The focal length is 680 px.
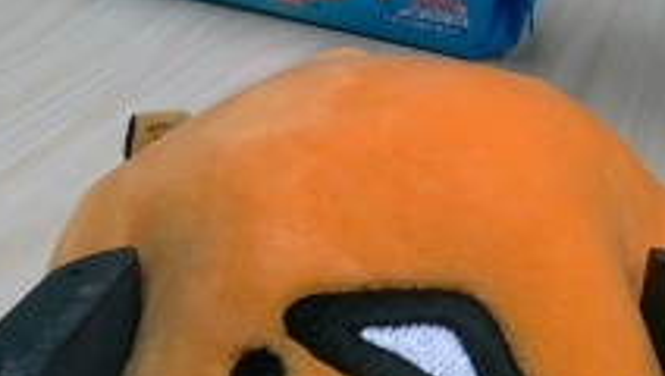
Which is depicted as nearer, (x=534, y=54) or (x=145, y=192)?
(x=145, y=192)

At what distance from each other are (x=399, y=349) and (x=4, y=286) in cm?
14.8

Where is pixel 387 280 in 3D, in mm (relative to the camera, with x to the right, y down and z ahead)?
(6, 11, 78)

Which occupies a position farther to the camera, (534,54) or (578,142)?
(534,54)

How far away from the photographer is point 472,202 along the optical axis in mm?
81

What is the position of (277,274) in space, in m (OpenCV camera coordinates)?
(-0.006, 0.010, 0.078)

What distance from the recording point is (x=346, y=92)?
94 millimetres

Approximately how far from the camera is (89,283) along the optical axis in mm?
79

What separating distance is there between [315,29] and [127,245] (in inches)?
9.56

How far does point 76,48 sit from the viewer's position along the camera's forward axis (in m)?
0.28

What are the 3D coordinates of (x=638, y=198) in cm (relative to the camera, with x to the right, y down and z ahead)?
(4.6, 0.2, 10.3)

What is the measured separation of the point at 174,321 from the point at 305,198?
2.2 centimetres

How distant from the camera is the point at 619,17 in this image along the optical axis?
0.38 meters

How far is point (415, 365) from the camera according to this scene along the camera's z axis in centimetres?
7.3

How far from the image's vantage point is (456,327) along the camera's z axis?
75 millimetres

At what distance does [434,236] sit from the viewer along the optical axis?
8.0 centimetres

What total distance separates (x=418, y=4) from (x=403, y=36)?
0.053 ft

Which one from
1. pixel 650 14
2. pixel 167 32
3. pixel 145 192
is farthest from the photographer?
pixel 650 14

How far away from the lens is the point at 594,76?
0.32 m

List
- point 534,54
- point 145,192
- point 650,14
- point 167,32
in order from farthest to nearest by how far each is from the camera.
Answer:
point 650,14, point 534,54, point 167,32, point 145,192

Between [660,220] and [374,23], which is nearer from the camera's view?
[660,220]
